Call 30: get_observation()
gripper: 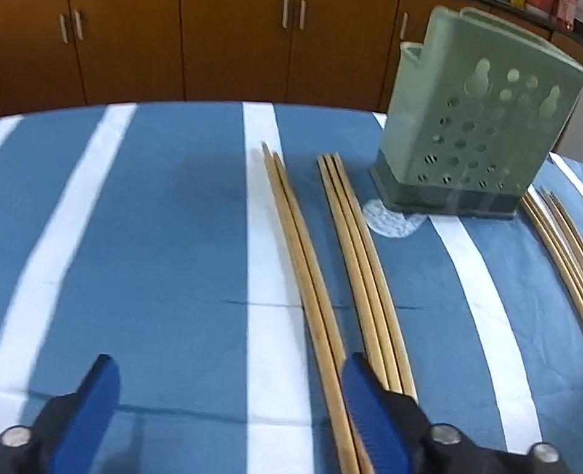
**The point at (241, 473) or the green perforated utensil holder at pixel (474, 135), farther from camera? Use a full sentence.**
Comparing how far the point at (241, 473) and the green perforated utensil holder at pixel (474, 135) are from the camera, the farther is the green perforated utensil holder at pixel (474, 135).

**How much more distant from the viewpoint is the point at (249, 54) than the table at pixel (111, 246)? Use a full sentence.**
Behind the table at pixel (111, 246), at a greater camera distance, sits the point at (249, 54), by 102.1 cm.

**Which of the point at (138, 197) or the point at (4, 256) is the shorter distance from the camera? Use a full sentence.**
Between the point at (138, 197) and the point at (4, 256), the lens is nearest to the point at (4, 256).

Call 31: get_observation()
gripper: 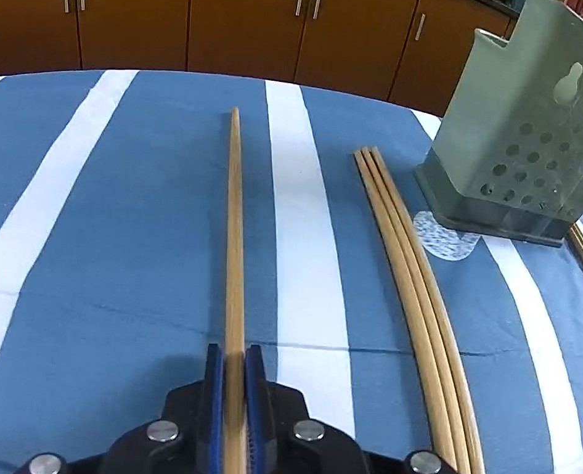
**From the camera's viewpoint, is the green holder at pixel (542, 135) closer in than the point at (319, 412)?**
No.

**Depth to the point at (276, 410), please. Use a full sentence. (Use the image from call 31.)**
The z-distance from the camera to the point at (276, 410) is 8.2 cm.

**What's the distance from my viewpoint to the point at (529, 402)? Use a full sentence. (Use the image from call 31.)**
The range from the camera to the point at (529, 402) is 14.0 cm.

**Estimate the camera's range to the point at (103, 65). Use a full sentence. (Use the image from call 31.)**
Looking through the camera, the point at (103, 65) is about 111.1 cm away.

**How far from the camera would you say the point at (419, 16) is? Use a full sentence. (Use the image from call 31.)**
The scene depth at the point at (419, 16) is 113.1 cm.

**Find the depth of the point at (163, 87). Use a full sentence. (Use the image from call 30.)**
Relative to the camera, the point at (163, 87) sits at a depth of 124.7 cm.

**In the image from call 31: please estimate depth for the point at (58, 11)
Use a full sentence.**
The point at (58, 11) has a depth from the camera of 92.0 cm.

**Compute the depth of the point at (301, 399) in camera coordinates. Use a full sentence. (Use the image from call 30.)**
From where the picture was taken, the point at (301, 399) is about 15.8 cm away.

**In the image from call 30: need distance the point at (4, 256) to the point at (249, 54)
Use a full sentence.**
A string stretched from the point at (4, 256) to the point at (249, 54) would measure 123.0 cm.

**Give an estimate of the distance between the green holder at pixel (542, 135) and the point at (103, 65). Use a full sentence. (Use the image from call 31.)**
Between the green holder at pixel (542, 135) and the point at (103, 65), the distance is 134.1 cm.

